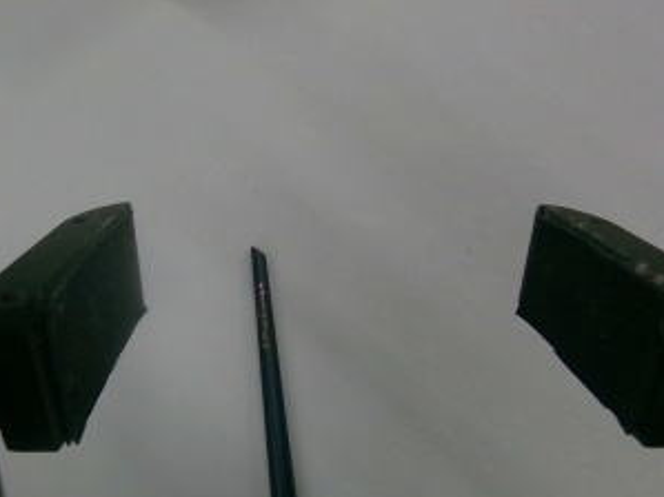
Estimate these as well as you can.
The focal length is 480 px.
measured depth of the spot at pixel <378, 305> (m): 0.176
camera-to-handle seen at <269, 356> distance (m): 0.166
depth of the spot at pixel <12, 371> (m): 0.065
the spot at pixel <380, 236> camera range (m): 0.185
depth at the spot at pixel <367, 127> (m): 0.200
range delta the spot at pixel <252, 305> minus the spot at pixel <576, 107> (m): -0.037
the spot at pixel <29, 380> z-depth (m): 0.066
